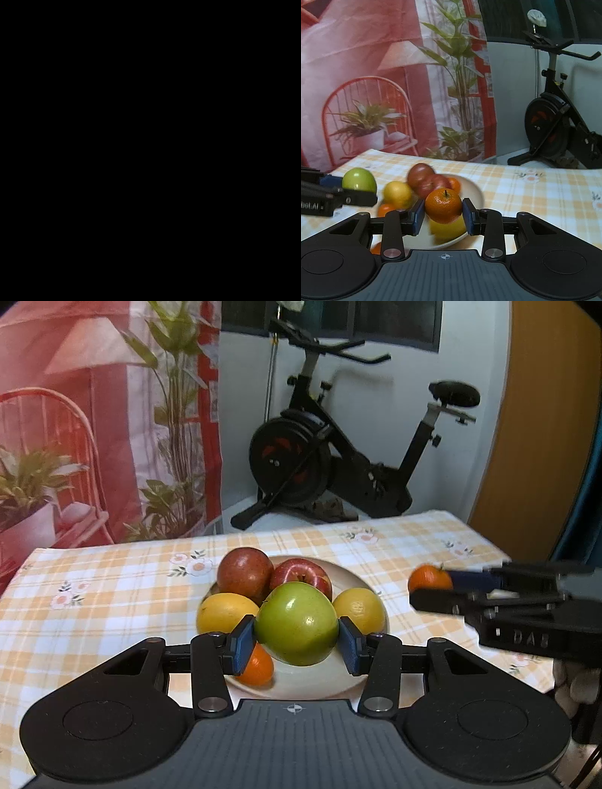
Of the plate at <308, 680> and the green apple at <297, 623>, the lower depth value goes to the green apple.
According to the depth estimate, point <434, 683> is 70 millimetres from the camera.
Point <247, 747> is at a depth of 47 millimetres.
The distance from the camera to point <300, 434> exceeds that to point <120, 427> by 676 millimetres.
